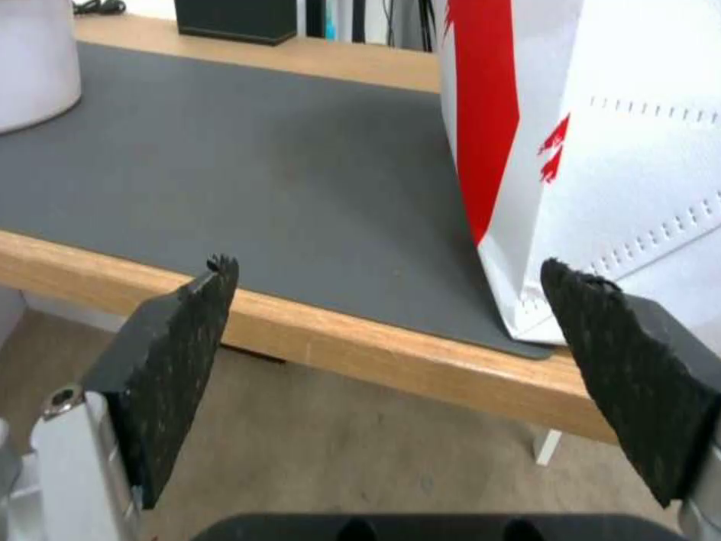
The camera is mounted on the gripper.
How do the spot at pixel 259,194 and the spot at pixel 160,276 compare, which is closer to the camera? The spot at pixel 160,276
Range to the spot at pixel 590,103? ~0.170 metres
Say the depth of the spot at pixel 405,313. ~0.237 metres
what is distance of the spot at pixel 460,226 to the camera ~0.308 metres
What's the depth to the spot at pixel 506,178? ~0.204 metres
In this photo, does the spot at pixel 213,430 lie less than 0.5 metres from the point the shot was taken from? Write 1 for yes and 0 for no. 0
